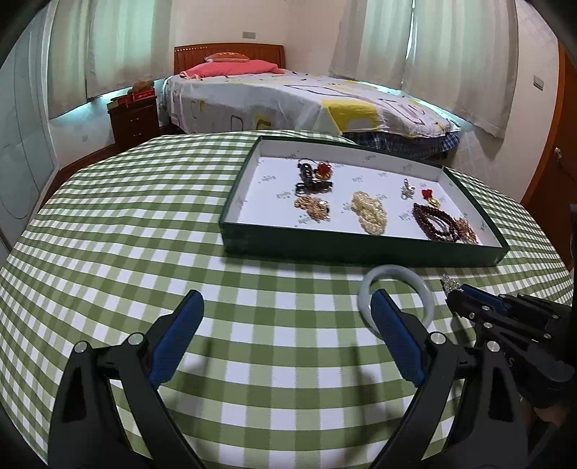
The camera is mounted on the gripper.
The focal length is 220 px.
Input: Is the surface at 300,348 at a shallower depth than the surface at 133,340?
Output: No
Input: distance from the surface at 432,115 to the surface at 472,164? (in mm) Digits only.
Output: 536
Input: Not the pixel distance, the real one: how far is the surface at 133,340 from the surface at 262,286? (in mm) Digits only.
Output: 109
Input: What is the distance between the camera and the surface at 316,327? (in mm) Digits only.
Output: 143
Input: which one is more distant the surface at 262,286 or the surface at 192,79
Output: surface at 192,79
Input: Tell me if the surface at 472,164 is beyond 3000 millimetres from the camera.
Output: No
